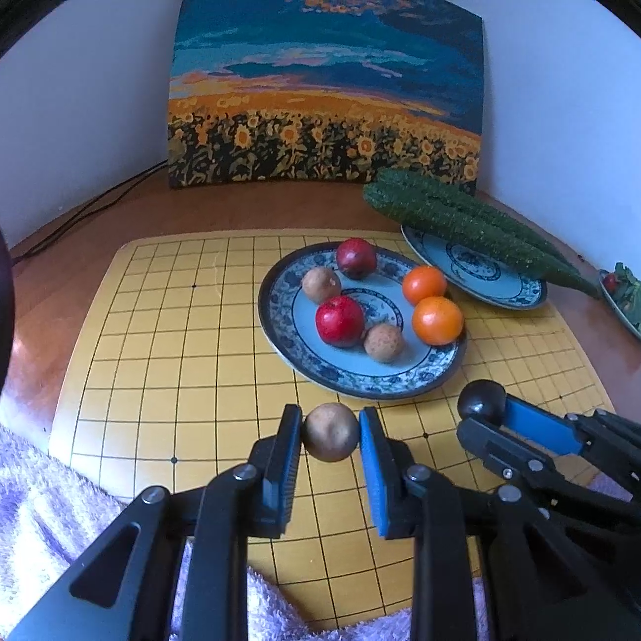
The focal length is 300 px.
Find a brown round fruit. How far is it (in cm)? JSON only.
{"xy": [384, 341], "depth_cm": 17.4}
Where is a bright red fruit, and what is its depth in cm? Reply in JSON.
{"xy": [340, 317], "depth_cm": 17.3}
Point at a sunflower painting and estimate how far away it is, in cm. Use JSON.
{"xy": [319, 89], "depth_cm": 30.6}
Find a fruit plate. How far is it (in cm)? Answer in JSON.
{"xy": [478, 274], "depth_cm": 27.2}
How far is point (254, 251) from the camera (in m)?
0.251
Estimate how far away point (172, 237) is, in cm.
25.5
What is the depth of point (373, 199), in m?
0.261
